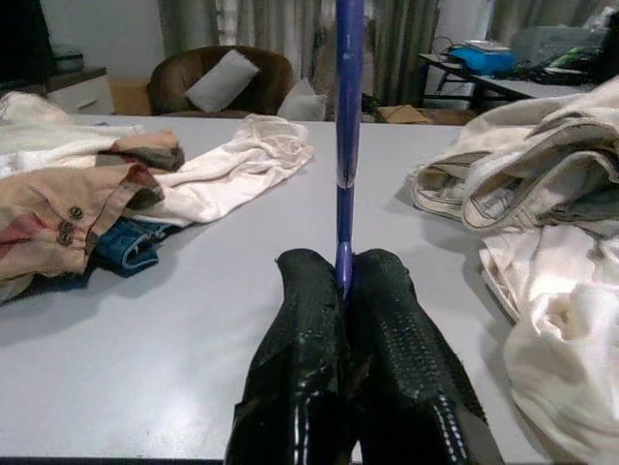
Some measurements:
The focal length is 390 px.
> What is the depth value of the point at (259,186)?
49.0 cm or so.
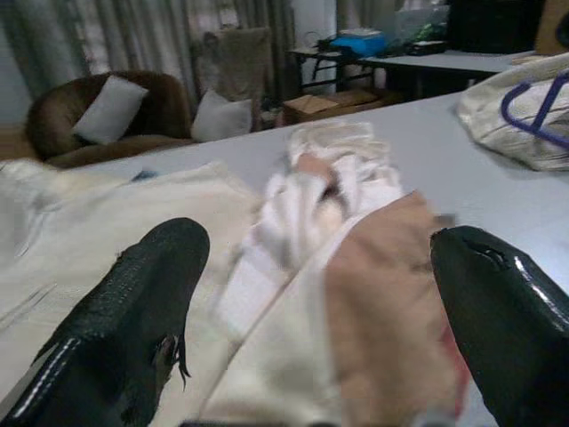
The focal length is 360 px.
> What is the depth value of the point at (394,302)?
16.9 cm or so.
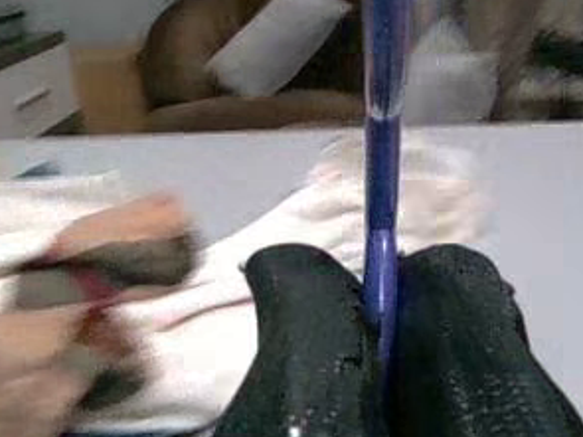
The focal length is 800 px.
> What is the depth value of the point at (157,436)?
32.3 cm or so.
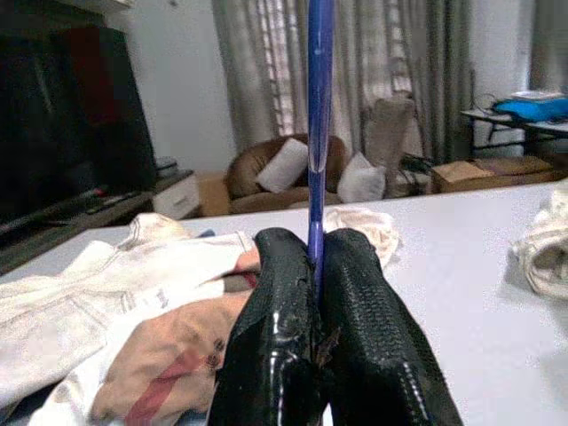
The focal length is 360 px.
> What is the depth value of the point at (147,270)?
48.7 cm or so.
